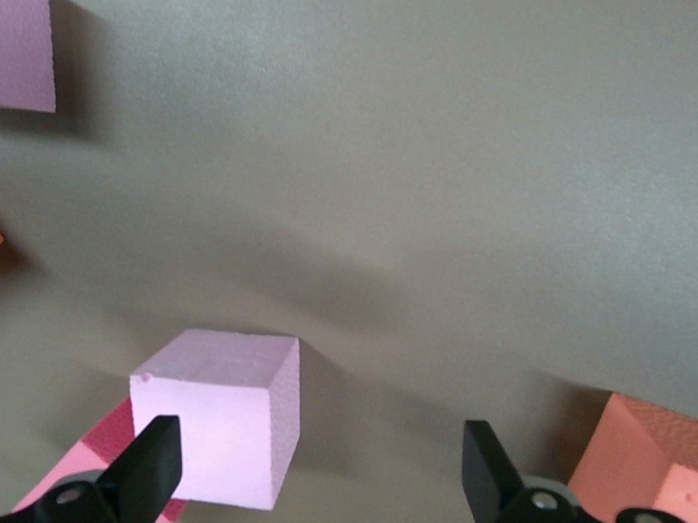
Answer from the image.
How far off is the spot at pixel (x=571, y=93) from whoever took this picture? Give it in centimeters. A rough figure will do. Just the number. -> 22
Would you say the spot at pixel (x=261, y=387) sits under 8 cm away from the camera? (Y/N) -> N
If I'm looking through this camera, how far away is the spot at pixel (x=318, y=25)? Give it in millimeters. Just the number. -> 223
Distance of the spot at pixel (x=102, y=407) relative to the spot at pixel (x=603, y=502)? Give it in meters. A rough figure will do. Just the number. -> 0.27
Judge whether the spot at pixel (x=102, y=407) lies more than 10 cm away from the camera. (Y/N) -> Y
